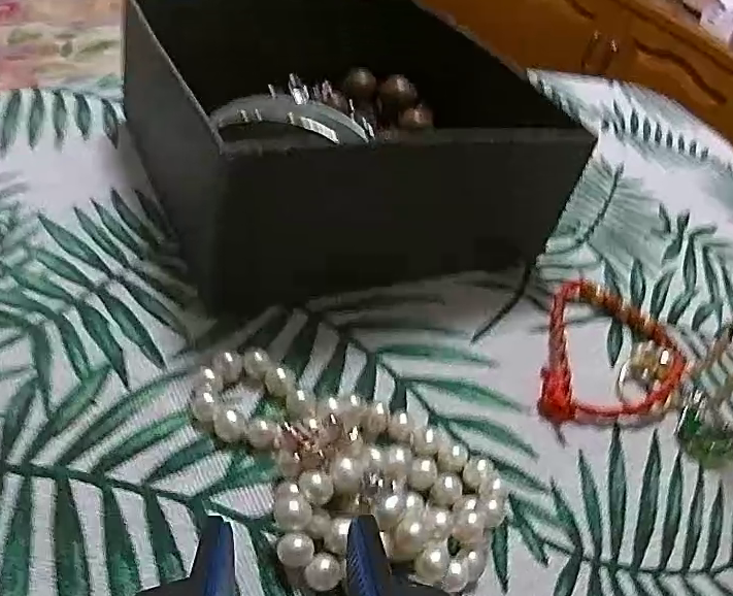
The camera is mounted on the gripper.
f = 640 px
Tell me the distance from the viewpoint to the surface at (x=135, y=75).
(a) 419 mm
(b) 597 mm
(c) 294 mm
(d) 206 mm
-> d
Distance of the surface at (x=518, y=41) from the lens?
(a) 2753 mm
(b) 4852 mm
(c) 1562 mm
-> c
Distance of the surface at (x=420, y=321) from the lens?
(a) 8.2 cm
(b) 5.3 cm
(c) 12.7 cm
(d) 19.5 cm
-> d
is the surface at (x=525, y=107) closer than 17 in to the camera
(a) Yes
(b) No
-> a
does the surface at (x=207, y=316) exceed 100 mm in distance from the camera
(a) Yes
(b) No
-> a
